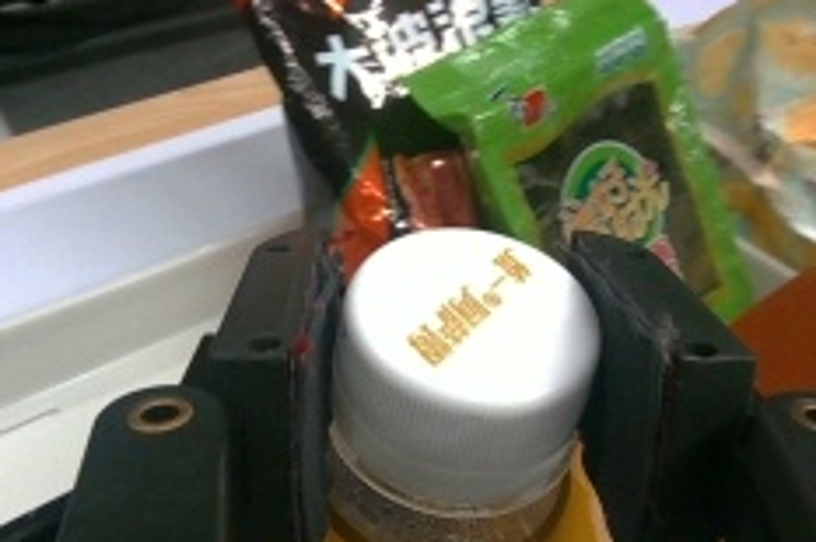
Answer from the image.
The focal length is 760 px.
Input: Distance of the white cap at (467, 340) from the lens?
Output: About 8.6 cm
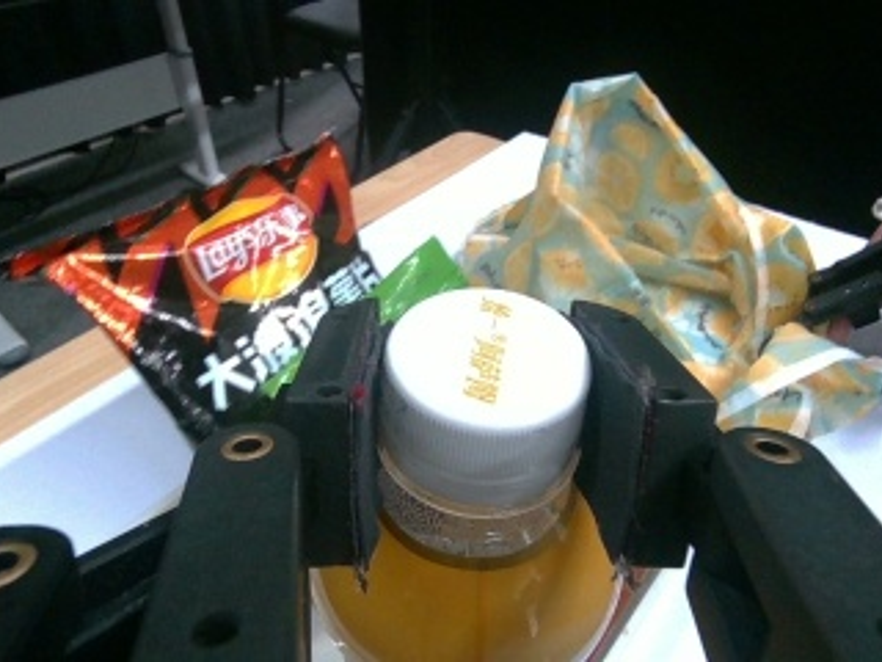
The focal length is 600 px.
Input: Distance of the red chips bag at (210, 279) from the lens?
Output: About 25.6 cm
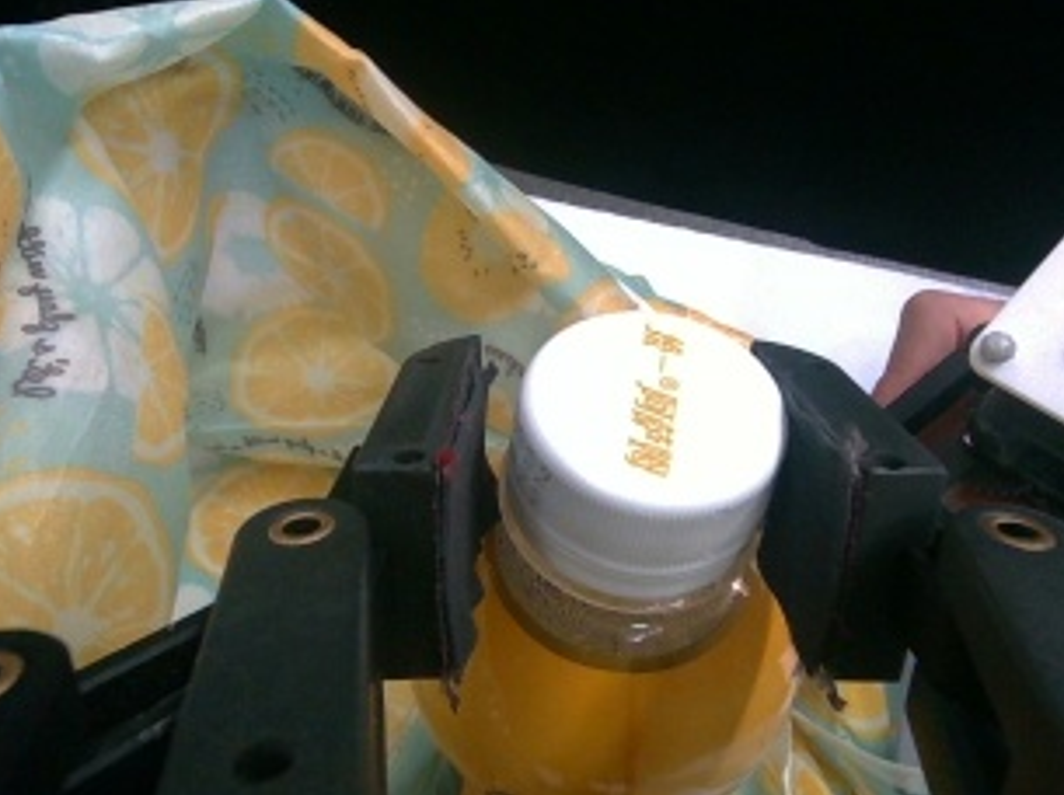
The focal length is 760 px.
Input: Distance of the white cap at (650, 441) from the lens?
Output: About 8.6 cm
